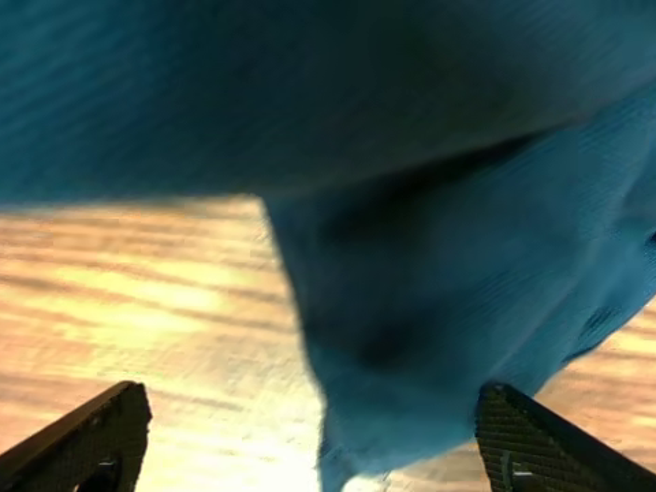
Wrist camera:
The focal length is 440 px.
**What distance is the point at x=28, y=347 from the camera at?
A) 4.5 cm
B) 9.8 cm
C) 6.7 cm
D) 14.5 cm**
D

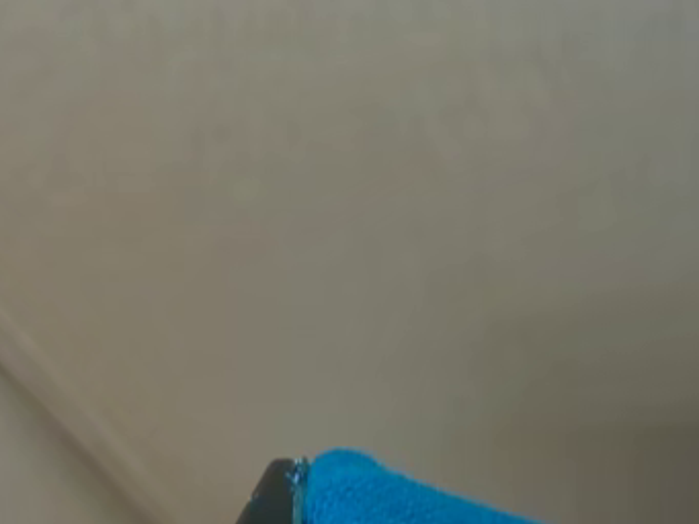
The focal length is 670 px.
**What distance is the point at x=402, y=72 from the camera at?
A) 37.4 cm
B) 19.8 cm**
A

